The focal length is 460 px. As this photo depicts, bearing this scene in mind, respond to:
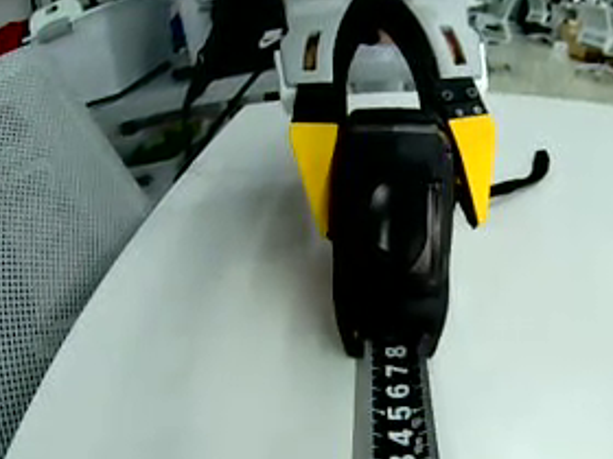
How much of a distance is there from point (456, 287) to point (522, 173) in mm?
152

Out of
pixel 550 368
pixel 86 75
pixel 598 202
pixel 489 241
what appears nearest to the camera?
pixel 550 368

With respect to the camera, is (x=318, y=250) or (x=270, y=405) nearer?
(x=270, y=405)

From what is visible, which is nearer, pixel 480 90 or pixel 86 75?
pixel 480 90

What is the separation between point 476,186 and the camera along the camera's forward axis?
19.4cm

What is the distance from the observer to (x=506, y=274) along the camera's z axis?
0.708 ft

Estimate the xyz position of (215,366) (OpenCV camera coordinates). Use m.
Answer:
(-0.040, 0.056, 0.189)

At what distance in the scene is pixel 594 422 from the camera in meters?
0.134

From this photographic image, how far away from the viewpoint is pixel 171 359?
19.6 centimetres

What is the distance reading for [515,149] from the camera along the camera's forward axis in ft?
1.174

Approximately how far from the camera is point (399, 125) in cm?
16.9

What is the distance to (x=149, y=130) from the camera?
5.383 ft

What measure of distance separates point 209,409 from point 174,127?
5.044 ft

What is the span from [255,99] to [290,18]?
2.839 ft

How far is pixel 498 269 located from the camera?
21.9 cm

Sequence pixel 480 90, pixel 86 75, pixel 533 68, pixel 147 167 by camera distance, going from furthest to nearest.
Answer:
1. pixel 533 68
2. pixel 147 167
3. pixel 86 75
4. pixel 480 90

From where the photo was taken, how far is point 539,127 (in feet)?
1.340

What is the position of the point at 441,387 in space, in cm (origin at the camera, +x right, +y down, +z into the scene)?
(5.0, 6.0, 16.2)

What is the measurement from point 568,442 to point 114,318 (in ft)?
0.714

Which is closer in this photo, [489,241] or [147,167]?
[489,241]

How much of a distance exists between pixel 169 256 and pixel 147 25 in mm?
1171

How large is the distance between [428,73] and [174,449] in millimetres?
198

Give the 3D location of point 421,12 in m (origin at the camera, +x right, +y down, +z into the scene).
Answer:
(0.051, -0.110, 0.208)
